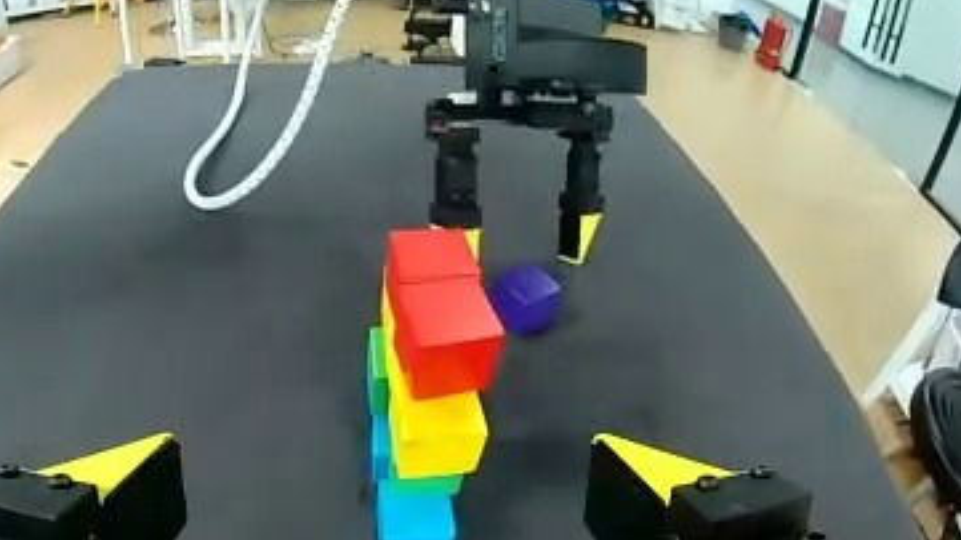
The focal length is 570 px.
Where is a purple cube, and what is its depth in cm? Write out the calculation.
Location: (528, 293)
Endpoints: (512, 267), (545, 331)
Size in the image = sqrt((545 - 512)^2 + (331 - 267)^2) = 72 px
Actual size: about 4.5 cm
Depth = focal length * actual size / size in the image = 570 * 4.5 / 72 = 35.6 cm
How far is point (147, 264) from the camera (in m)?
0.37
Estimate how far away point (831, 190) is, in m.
2.15
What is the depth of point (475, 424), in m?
0.20
